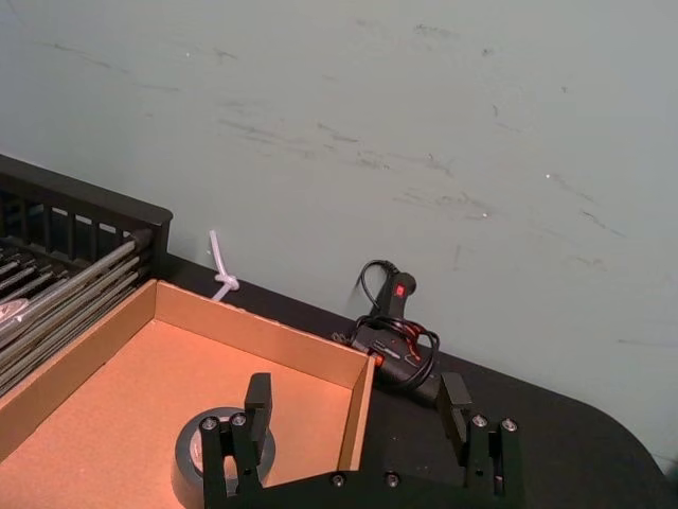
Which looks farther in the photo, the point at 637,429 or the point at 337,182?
the point at 637,429

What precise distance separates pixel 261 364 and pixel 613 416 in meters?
0.40

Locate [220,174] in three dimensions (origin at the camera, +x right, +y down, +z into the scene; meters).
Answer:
(-0.124, -0.088, 0.427)

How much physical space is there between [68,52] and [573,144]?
48.9cm

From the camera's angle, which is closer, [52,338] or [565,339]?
[52,338]

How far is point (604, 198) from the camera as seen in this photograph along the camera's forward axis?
0.37 metres

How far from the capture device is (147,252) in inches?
13.60

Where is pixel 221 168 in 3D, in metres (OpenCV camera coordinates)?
(-0.122, -0.094, 0.424)

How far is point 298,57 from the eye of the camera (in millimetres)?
369

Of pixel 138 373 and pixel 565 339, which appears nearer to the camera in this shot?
pixel 138 373

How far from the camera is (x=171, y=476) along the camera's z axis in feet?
0.83

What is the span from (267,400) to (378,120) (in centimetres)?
28.8

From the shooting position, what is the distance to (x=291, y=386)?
1.134ft

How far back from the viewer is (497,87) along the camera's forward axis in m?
0.35

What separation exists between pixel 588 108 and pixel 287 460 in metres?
0.37

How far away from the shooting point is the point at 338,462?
293 mm

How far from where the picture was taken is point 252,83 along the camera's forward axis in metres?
0.38
